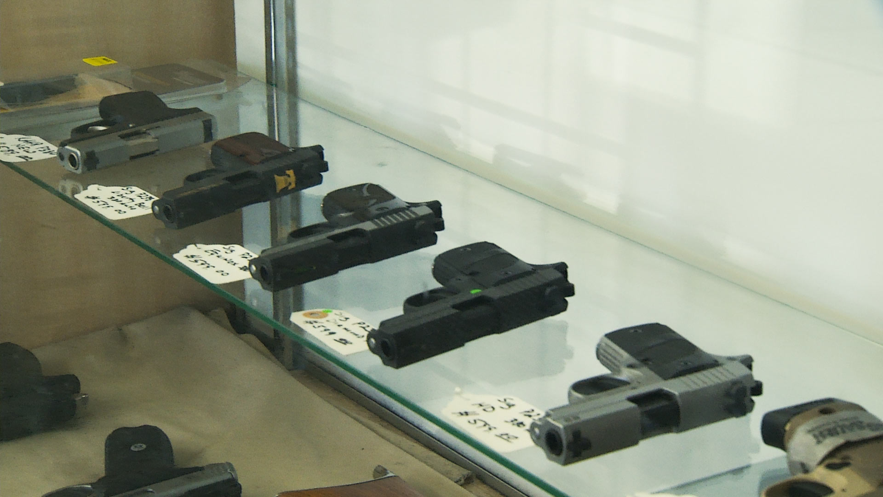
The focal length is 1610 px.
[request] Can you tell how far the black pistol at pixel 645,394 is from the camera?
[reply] About 88.0 centimetres.
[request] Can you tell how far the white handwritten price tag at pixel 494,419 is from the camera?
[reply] About 91.3 centimetres.
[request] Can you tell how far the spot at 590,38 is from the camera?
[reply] About 115.4 centimetres.
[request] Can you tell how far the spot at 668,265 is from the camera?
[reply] About 111.9 centimetres.
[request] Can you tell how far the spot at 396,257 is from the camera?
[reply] About 110.5 centimetres.
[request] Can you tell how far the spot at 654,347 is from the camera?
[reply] About 94.1 centimetres.
